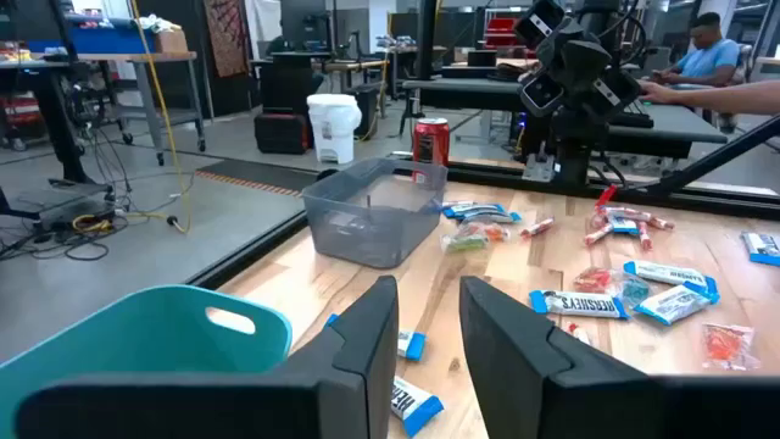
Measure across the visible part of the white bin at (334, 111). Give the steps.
Actual span ≈ 46.4 cm
Opposite edges: (313, 131), (359, 124)
Span in the image = √((359 − 313)² + (131 − 124)²) = 47 px
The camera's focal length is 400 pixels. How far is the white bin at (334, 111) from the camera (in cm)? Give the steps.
Distance = focal length × actual span ÷ span in the image = 400 × 46.4 ÷ 47 = 394.9 cm
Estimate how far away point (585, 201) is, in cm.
68.5
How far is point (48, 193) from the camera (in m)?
2.907
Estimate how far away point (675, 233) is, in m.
0.568
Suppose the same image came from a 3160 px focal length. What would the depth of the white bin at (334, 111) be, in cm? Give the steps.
Distance = focal length × actual span ÷ span in the image = 3160 × 46.4 ÷ 47 = 3119.7 cm
